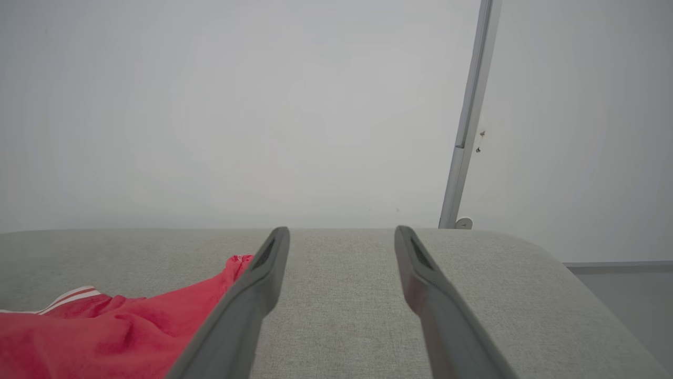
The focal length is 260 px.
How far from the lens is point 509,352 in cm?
25.3

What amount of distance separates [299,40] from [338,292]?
42.6 centimetres

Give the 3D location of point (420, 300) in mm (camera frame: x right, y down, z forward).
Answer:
(26, 34, 80)

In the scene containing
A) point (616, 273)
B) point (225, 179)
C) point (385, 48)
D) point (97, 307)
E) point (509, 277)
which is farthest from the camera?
point (616, 273)

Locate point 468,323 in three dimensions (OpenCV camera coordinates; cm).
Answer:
(3.3, 3.4, 6.5)

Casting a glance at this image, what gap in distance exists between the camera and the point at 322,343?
0.852 ft

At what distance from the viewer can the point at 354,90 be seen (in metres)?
0.505

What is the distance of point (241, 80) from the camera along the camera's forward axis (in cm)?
49.0

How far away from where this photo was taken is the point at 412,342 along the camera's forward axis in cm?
26.2

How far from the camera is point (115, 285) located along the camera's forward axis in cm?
33.0

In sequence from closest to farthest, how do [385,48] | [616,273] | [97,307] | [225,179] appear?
[97,307] → [385,48] → [225,179] → [616,273]

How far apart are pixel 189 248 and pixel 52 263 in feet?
0.680

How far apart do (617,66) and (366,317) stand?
752 millimetres

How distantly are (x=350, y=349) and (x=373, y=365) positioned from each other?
2.5 cm

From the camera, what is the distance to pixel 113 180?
0.559m

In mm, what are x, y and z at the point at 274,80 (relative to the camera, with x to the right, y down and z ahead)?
(-115, -203, 493)

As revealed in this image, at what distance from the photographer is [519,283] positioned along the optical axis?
13.60 inches

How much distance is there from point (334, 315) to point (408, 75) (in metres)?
0.436

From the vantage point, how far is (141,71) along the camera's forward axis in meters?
0.476

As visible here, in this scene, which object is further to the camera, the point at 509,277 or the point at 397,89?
the point at 397,89

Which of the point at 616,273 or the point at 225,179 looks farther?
the point at 616,273

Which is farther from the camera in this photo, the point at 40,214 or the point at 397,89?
the point at 40,214

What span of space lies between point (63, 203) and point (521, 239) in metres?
0.968
